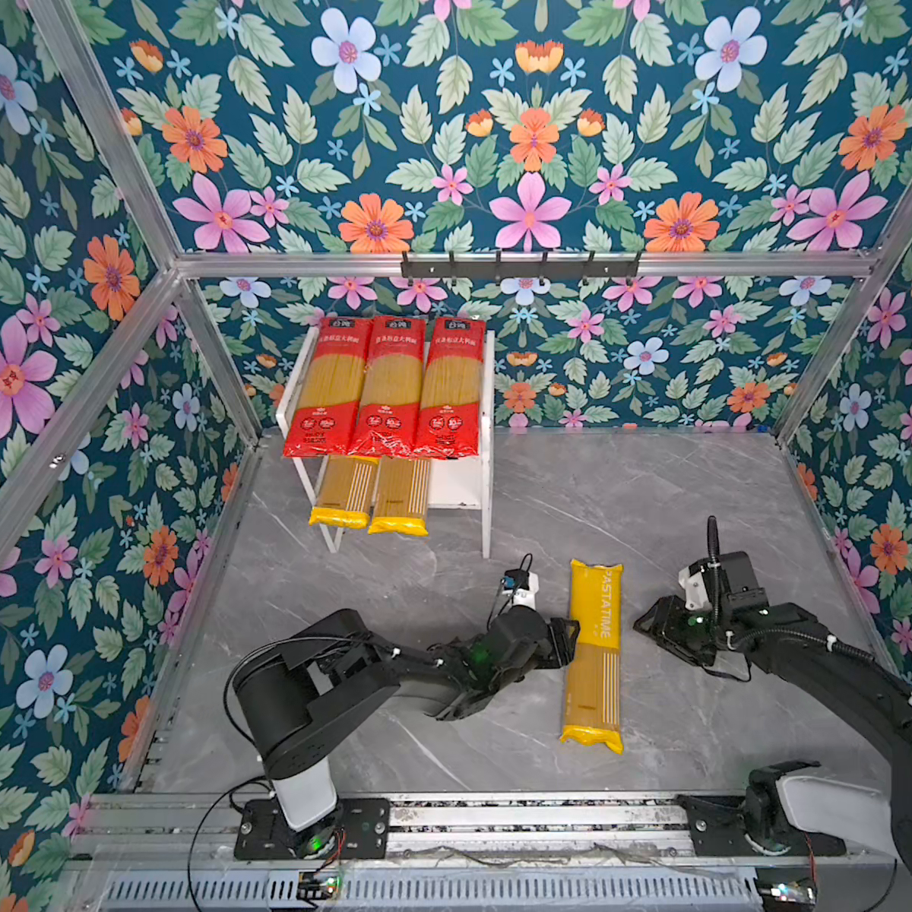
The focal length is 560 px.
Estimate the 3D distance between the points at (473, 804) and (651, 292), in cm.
89.4
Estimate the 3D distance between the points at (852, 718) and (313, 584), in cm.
81.7
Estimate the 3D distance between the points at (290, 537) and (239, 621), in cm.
17.9
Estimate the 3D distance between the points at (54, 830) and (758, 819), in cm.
89.6
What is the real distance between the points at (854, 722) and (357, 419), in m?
0.66
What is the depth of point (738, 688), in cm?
88.5
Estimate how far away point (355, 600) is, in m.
0.98
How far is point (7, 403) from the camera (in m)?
0.65
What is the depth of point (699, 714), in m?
0.85
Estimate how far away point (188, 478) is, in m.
1.05
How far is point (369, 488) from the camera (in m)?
0.91
